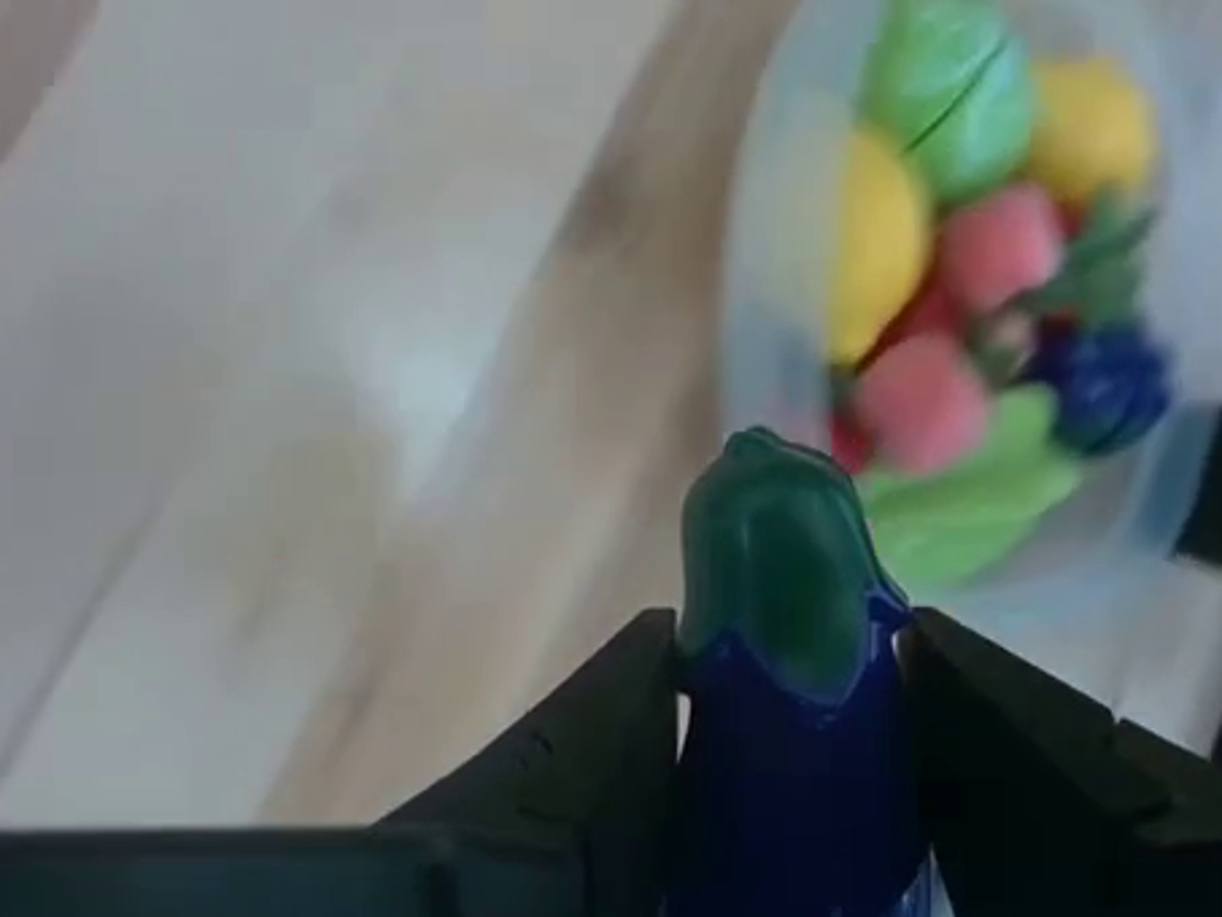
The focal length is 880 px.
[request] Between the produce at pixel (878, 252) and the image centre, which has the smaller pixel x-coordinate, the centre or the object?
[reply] the centre
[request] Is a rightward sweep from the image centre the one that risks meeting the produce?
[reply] yes
